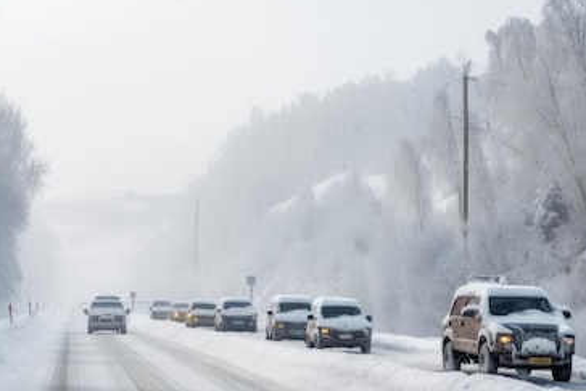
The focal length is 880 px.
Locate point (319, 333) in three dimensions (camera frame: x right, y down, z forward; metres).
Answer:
(0.93, 4.83, 30.69)

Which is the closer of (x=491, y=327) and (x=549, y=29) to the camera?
(x=491, y=327)

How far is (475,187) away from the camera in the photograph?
6307cm

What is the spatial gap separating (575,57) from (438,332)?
2104 cm

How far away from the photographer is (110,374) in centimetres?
2275

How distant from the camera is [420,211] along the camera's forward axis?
69.3 m

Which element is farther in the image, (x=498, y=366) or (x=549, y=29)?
(x=549, y=29)

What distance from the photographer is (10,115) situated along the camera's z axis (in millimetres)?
43795

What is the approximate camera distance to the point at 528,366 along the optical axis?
62.4 ft

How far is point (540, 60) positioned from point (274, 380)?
4319cm

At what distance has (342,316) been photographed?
31.5m

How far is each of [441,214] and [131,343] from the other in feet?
99.5

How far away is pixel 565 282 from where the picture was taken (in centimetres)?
5353

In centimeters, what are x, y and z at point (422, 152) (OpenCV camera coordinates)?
(1014, -339, 6930)

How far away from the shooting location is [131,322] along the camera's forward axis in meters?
79.0

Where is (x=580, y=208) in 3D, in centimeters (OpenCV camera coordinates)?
(1913, 87, 5903)

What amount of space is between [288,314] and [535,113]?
1129 inches

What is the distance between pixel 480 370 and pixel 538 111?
42.8m

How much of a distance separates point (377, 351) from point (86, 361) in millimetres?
10377

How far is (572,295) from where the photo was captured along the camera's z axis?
5333 centimetres
